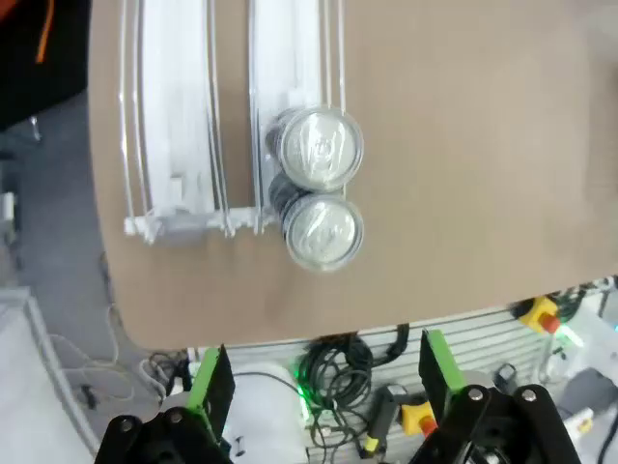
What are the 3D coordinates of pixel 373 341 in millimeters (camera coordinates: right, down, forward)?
(118, 194, 630)

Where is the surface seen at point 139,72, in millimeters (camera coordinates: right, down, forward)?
(-173, -168, 300)

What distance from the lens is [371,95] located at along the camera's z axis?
0.359 meters

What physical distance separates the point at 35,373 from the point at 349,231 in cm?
166.9

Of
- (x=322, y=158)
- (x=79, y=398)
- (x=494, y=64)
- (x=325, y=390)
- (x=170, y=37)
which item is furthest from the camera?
(x=79, y=398)

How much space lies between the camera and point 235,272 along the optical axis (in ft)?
1.290

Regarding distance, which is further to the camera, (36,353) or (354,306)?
(36,353)

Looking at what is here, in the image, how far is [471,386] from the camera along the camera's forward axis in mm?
96

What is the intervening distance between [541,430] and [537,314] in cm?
71.3

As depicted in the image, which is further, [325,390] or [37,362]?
[37,362]

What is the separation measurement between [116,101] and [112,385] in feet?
5.105

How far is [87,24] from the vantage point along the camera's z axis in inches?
24.85

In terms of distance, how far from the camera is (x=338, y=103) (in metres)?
0.355

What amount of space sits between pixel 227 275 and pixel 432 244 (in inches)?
10.05

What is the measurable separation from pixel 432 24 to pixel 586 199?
1.315 feet

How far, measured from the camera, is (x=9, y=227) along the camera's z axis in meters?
1.010

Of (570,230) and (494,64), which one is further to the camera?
(570,230)

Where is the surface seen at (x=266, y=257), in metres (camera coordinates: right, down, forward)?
(-0.049, 0.022, 0.395)

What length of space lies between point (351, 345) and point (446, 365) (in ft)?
1.677

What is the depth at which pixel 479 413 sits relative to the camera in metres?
0.084

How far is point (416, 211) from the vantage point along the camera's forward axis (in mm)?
412

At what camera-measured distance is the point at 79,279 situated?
48.20 inches

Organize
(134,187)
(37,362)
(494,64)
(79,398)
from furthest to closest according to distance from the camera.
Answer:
(79,398)
(37,362)
(494,64)
(134,187)
